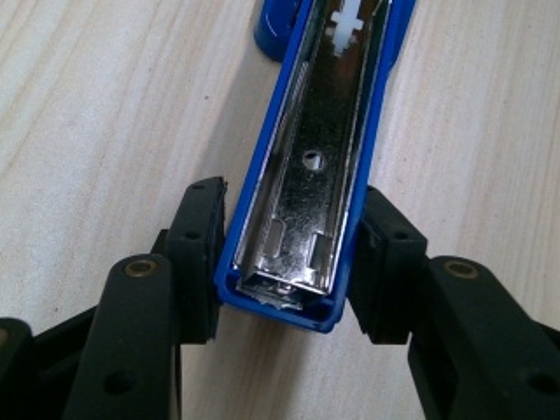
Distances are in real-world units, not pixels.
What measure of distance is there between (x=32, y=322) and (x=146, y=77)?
0.084 m

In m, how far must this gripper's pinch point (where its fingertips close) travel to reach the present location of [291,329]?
0.035

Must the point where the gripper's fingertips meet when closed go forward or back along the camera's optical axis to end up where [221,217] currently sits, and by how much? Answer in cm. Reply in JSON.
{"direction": "back", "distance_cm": 2.0}

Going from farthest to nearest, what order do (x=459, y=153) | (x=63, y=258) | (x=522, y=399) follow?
(x=459, y=153) > (x=63, y=258) > (x=522, y=399)

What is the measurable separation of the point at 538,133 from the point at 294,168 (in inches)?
4.49

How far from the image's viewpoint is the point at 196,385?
0.360ft

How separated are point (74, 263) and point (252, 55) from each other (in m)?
0.090

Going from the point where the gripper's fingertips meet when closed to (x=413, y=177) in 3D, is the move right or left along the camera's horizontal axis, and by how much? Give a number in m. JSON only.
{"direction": "right", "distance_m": 0.044}

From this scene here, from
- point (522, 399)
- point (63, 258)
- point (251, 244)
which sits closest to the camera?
point (522, 399)

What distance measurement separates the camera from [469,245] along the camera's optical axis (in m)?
0.133

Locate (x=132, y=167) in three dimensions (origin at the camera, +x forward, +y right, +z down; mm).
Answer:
(117, -47, -14)

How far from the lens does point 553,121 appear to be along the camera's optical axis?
14.8 centimetres

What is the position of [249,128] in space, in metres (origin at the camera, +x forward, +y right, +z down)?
(0.126, -0.010, -0.027)

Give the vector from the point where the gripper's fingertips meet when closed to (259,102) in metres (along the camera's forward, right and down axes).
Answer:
(0.017, -0.009, -0.039)

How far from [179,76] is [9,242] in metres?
0.074

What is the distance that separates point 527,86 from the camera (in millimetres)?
149

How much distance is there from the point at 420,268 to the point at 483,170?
8.2 centimetres

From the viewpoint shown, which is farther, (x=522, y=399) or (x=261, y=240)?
(x=261, y=240)

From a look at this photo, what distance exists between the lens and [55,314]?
0.349 feet

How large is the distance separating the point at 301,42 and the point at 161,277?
6.0 centimetres

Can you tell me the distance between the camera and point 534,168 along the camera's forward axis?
5.62 inches

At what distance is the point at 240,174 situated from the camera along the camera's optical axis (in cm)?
12.3

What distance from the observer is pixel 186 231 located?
75mm

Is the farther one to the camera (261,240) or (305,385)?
(305,385)

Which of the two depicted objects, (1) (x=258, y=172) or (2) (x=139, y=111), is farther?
(2) (x=139, y=111)

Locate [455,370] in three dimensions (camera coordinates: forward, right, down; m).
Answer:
(0.065, 0.029, 0.027)

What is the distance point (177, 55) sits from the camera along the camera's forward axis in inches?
4.98
